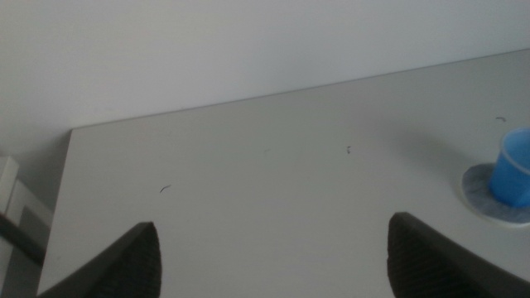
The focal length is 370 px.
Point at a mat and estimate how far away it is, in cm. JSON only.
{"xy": [479, 188], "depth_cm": 46.5}
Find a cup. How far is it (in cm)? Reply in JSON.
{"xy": [516, 175], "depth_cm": 40.6}
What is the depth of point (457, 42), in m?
0.612
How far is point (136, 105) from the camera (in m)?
0.587
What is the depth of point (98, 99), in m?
0.566
